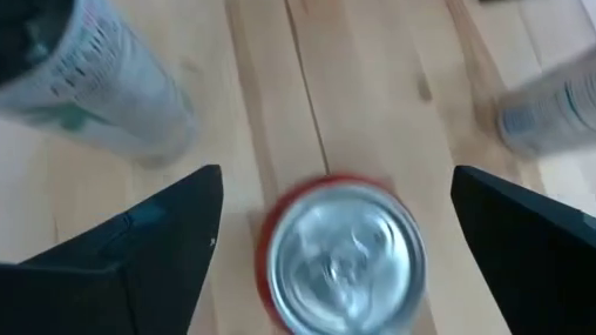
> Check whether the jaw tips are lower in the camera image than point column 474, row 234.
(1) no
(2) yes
(1)
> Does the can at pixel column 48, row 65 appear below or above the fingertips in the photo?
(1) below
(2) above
(2)
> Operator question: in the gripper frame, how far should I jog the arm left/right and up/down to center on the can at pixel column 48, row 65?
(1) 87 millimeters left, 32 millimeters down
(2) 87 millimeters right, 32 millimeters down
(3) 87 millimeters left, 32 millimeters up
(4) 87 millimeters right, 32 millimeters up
(3)
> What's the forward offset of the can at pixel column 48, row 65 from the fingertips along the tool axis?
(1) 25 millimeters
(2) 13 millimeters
(2)
